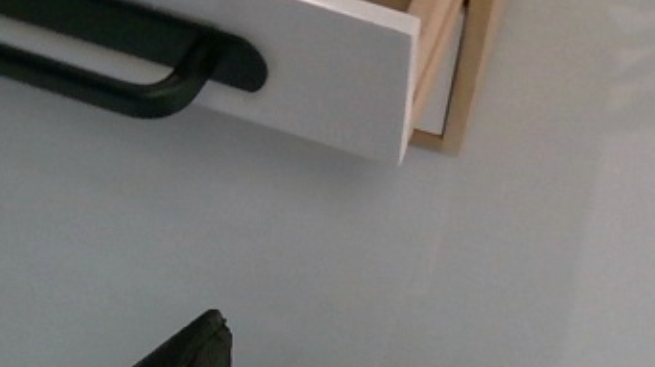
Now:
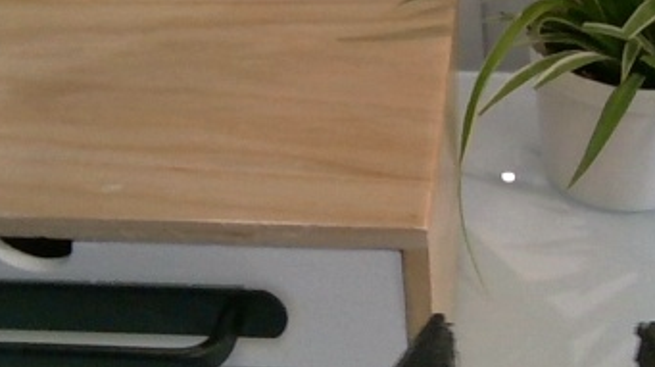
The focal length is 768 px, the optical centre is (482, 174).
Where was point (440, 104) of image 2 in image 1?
out of view
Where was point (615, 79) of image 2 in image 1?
out of view
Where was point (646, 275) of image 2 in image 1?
out of view
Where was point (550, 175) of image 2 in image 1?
out of view
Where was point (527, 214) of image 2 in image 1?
out of view
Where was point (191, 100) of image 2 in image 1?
out of view
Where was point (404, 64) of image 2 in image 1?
out of view
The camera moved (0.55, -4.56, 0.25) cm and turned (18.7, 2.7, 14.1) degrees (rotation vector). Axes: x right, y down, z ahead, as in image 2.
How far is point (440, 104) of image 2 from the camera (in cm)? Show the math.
In image 1: out of view, so can't triangulate
Depth ≈ 39.1 cm
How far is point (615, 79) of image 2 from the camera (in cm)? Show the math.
In image 1: out of view, so can't triangulate
Depth ≈ 57.9 cm
